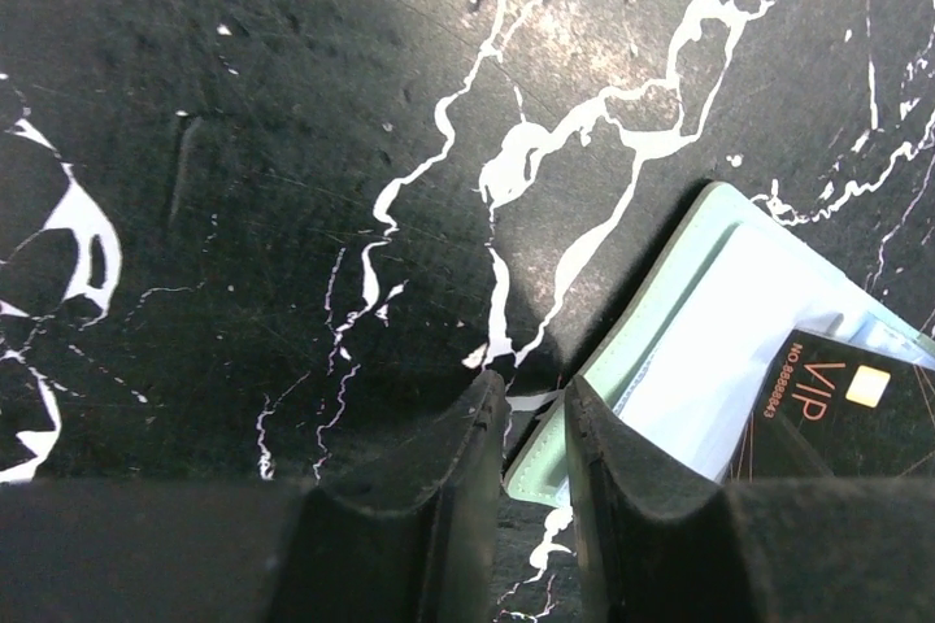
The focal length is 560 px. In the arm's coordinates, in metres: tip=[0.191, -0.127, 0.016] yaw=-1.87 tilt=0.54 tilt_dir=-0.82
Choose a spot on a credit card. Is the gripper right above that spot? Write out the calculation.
Credit card: pixel (844, 415)
Spot straight below the gripper: (528, 377)
Offset right in the picture: about 0.085 m
Offset up in the picture: about -0.012 m
Picture right, in the arm's axes = (cos(yaw), sin(yaw)) = (cos(-1.87), sin(-1.87)) = (-0.295, -0.956)
Picture up, in the arm's axes = (-sin(yaw), cos(yaw)) = (0.956, -0.295)
Move = offset right * picture right + offset up * picture up = 0.085 * (-0.295, -0.956) + (-0.012) * (0.956, -0.295) = (-0.037, -0.078) m
Target = tip + move = (0.191, -0.127) + (-0.037, -0.078) = (0.154, -0.205) m
Length of the move = sqrt((-0.037)^2 + (-0.078)^2) = 0.086 m
Lined up (within 0.02 m)? 0.086 >= 0.02, so no
